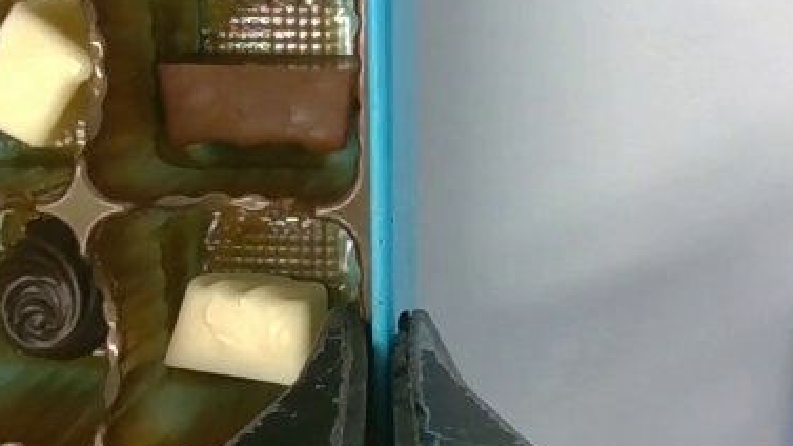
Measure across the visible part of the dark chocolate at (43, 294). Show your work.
Physical span ≈ 2.3 cm
Edge pixels: (25, 234), (63, 358)
Span in the image = √((63 - 25)² + (358 - 234)²) = 130 px
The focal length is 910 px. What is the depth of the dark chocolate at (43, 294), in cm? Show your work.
Distance = focal length × physical span / span in the image = 910 × 2.3 / 130 = 16.1 cm
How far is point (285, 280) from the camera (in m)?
0.164
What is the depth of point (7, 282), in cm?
16.3
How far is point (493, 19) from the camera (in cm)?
19.8
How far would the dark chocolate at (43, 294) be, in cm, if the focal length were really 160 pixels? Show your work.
Distance = focal length × physical span / span in the image = 160 × 2.3 / 130 = 2.8 cm
